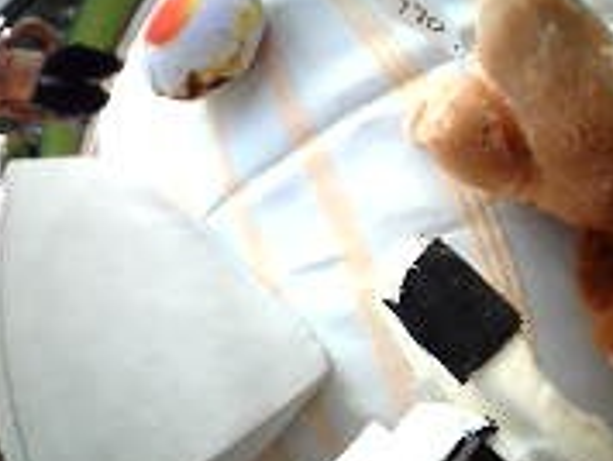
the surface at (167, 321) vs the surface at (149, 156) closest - The surface at (167, 321)
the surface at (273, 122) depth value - 16.3 centimeters
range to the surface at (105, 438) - 5.6 centimeters
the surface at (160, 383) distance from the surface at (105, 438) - 3.2 centimeters
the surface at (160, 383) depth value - 8.6 centimeters
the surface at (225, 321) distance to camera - 13.2 centimeters
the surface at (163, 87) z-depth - 16.2 centimeters
